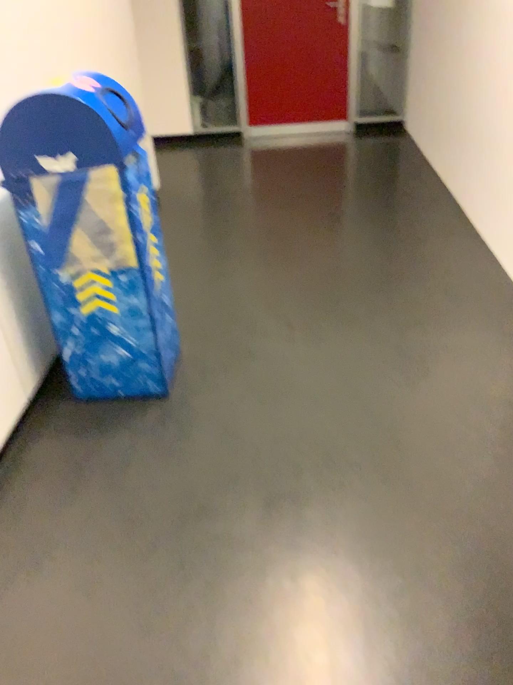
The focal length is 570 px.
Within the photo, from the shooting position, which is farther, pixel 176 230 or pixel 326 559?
pixel 176 230

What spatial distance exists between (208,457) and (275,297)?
1120mm

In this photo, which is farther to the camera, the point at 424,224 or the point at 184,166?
the point at 184,166

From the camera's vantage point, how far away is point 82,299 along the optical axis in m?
1.96

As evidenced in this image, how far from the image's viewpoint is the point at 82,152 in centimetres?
169

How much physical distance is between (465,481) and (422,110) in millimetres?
3657

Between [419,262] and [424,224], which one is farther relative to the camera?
[424,224]

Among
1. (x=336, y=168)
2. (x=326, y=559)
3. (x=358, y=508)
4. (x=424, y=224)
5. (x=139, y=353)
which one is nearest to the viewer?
(x=326, y=559)

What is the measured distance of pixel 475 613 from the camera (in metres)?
1.38

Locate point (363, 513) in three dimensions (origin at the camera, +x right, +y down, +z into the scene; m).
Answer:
(0.31, 0.52, 1.65)

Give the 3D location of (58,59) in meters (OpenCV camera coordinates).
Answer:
(-0.83, -1.16, 2.40)

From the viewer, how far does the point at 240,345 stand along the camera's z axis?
2467mm

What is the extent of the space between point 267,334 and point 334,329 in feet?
0.97

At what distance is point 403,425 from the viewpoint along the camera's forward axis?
1962 mm

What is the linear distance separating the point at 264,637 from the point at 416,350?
134 cm

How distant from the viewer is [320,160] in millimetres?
4840

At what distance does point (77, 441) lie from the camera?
6.57ft

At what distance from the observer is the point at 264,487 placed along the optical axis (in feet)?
5.81

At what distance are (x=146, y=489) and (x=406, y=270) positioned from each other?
1.82 m

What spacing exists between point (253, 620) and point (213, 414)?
31.8 inches

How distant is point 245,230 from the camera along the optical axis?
3562 mm

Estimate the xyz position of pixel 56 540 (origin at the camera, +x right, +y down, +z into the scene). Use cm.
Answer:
(-58, 59, 165)

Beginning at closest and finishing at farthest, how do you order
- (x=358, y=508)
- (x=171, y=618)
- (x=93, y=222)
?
(x=171, y=618), (x=358, y=508), (x=93, y=222)
